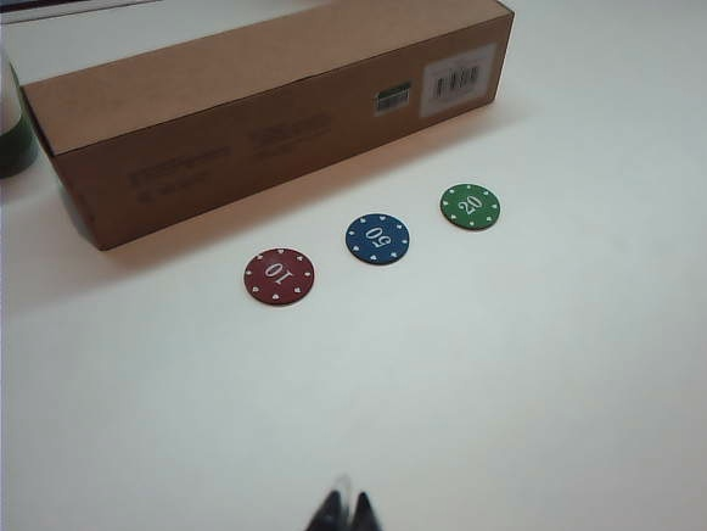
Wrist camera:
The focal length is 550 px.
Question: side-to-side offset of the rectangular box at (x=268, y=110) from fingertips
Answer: left by 0.067 m

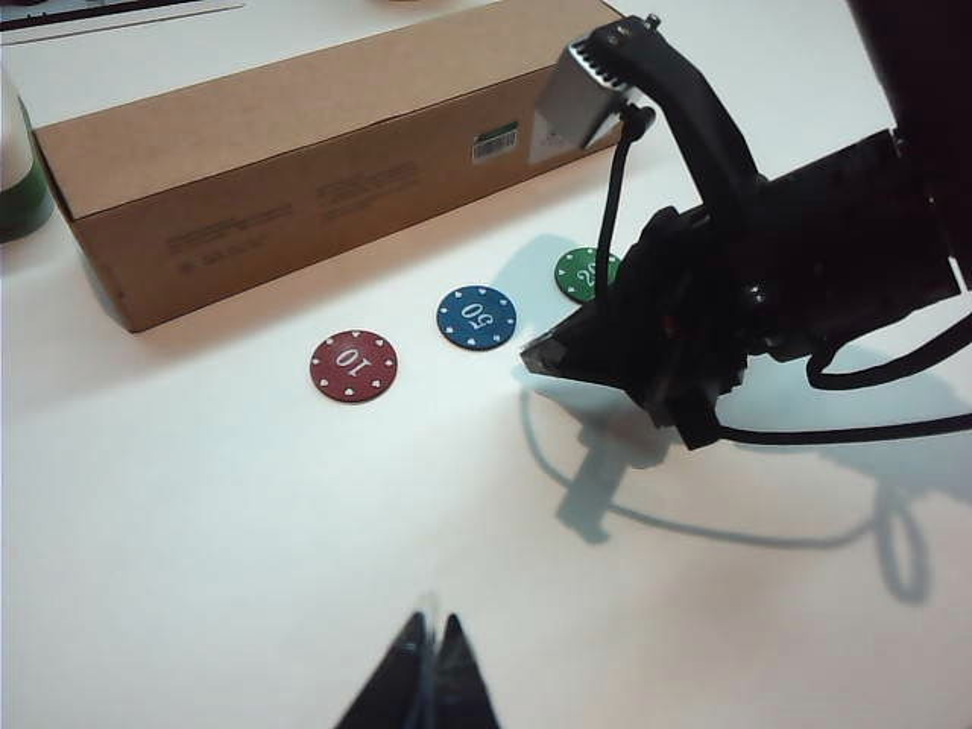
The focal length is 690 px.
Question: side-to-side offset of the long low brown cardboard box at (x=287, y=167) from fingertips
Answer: left by 0.084 m

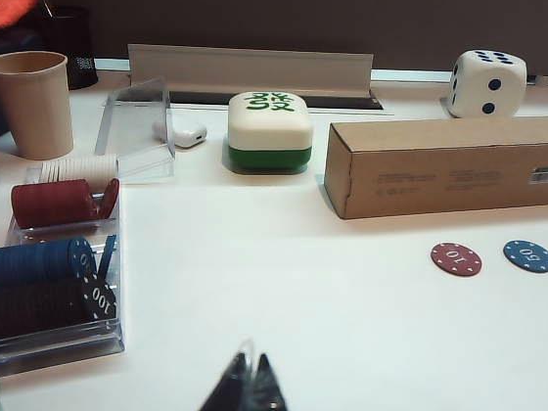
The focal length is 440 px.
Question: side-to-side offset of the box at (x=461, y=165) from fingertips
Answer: right by 0.155 m

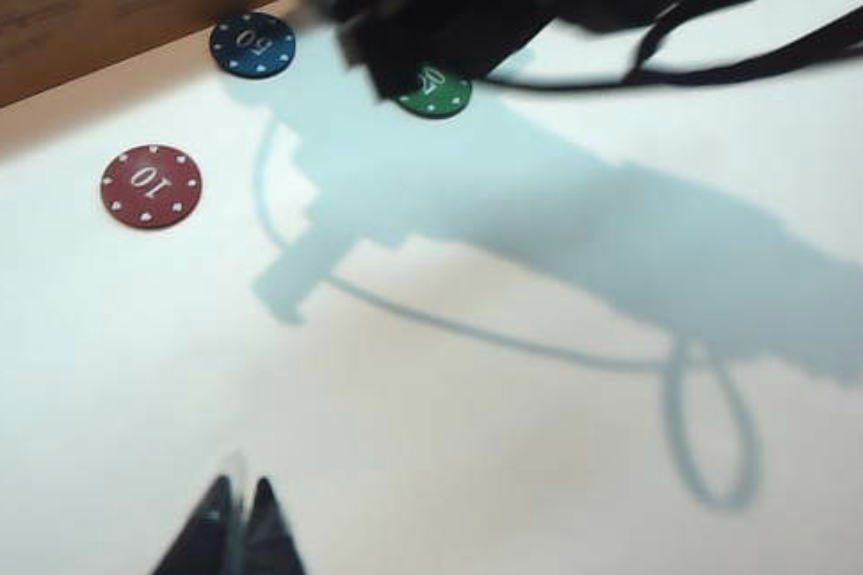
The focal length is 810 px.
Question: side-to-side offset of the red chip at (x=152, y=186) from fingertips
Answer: left by 0.057 m

